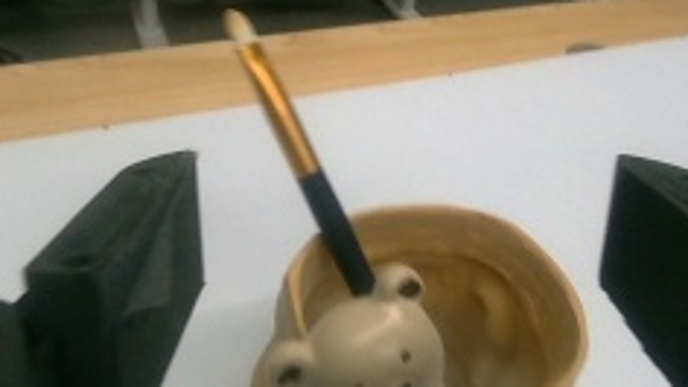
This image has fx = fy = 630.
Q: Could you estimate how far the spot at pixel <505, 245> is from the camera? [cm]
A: That's 18.3 cm.
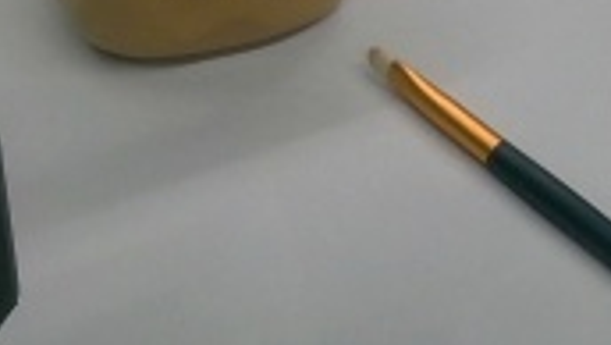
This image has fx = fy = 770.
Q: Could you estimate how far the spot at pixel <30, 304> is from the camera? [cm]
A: That's 15.5 cm.
